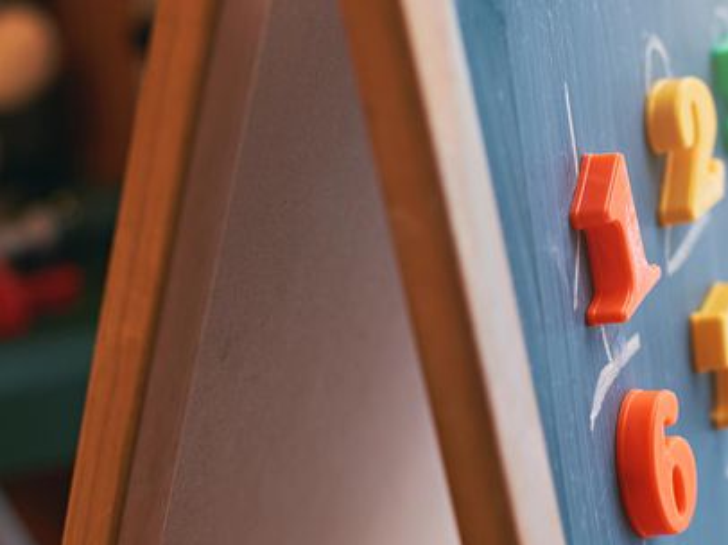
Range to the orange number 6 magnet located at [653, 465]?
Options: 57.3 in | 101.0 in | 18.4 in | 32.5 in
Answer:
18.4 in
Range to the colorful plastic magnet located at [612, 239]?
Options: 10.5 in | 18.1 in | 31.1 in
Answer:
18.1 in
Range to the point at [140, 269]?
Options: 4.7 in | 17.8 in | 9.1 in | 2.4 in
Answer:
17.8 in
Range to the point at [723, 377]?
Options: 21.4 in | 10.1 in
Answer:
21.4 in
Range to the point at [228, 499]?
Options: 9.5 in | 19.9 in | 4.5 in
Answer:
19.9 in
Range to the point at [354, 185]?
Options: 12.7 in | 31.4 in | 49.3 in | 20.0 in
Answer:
20.0 in
